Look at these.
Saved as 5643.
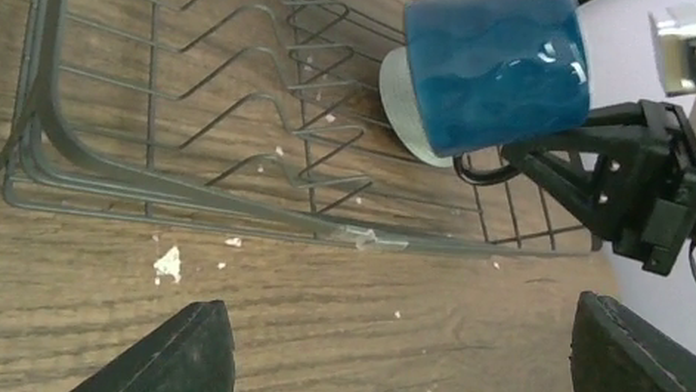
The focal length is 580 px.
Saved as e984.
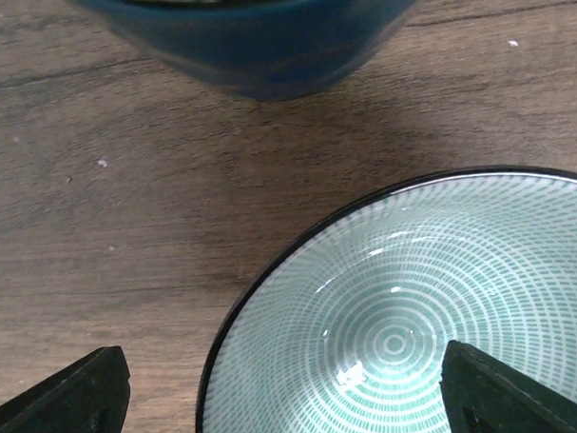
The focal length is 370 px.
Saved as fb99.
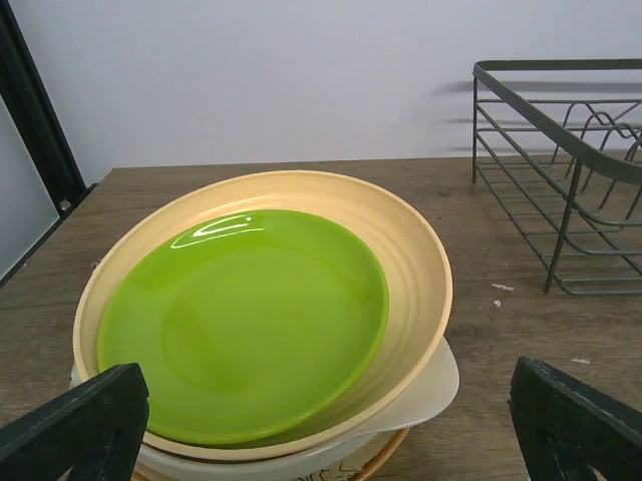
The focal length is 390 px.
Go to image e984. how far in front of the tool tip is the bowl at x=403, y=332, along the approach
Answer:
The along-axis distance from the fingertips to the bowl at x=403, y=332 works out to 3.1 centimetres.
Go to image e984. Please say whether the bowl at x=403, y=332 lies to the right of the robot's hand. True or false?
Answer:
True.
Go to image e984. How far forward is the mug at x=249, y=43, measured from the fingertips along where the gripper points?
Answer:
Along the tool axis, the mug at x=249, y=43 sits beyond the tool tip by 5.2 centimetres.
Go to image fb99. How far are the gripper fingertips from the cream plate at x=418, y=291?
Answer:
The Euclidean distance from the gripper fingertips to the cream plate at x=418, y=291 is 12.4 centimetres.
